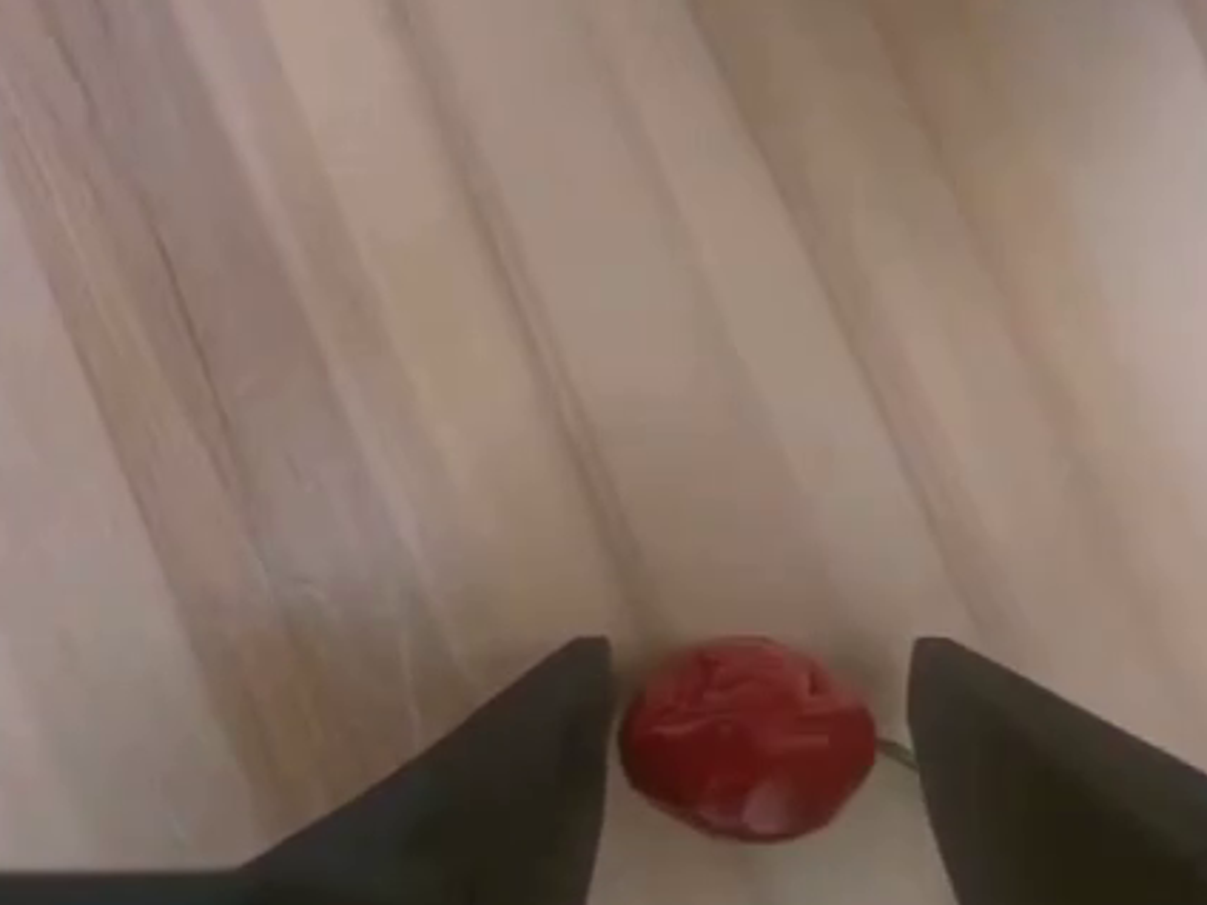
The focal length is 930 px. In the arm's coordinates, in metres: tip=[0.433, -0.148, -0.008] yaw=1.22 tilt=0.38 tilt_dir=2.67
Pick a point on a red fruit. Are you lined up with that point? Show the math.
Red fruit: at (744, 727)
Going straight down, the gripper lands at: (772, 664)
Gap right in the picture ≈ -0.005 m
Gap up in the picture ≈ -0.004 m
Picture right, in the arm's axes = (cos(yaw), sin(yaw)) = (cos(1.22), sin(1.22)) = (0.344, 0.939)
Picture up, in the arm's axes = (-sin(yaw), cos(yaw)) = (-0.939, 0.344)
Move = gap right × picture right + gap up × picture up = -0.005 × (0.344, 0.939) + (-0.004) × (-0.939, 0.344) = (0.002, -0.006) m
Goal = tip + move = (0.433, -0.148) + (0.002, -0.006) = (0.435, -0.154) m
Length of the move = √(0.002² + (-0.006)²) = 0.006 m
Lined up (within 0.02 m)? 0.006 < 0.02, so yes
